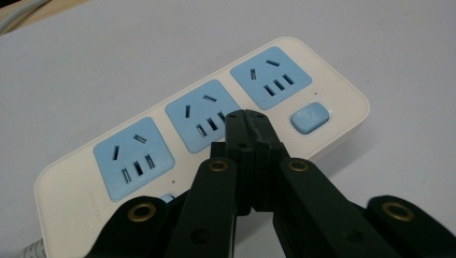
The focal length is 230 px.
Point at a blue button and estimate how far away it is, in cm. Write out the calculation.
Location: (311, 116)
Edge pixels: (303, 107), (316, 127)
Size in pixels = √((316 − 303)² + (127 − 107)²) = 24 px
Physical size ≈ 1.2 cm
Depth = focal length × physical size ÷ size in pixels = 230 × 1.2 ÷ 24 = 11.5 cm
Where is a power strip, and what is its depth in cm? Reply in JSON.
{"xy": [140, 161], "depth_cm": 11.3}
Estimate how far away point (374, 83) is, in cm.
15.4
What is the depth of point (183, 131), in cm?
11.8
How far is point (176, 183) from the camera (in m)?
0.11
